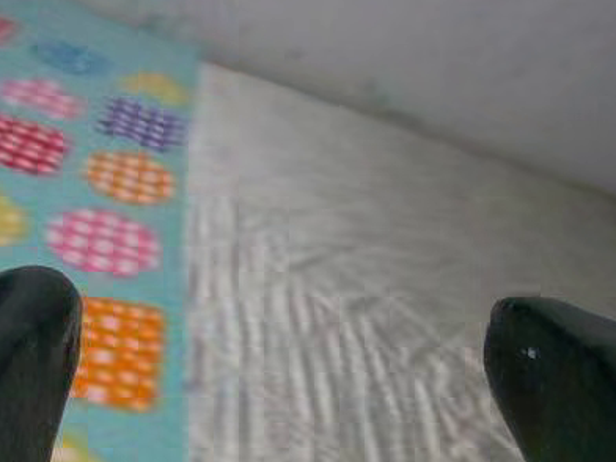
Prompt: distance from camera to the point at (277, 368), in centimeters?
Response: 63.9 cm

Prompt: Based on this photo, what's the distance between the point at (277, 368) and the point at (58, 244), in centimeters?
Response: 26.3 cm

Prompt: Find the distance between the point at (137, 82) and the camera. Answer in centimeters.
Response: 106.6 cm

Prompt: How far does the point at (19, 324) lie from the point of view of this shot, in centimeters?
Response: 7.6 cm

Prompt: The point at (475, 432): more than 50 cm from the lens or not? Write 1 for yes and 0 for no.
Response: 1

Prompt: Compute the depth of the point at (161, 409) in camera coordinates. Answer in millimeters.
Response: 533 mm

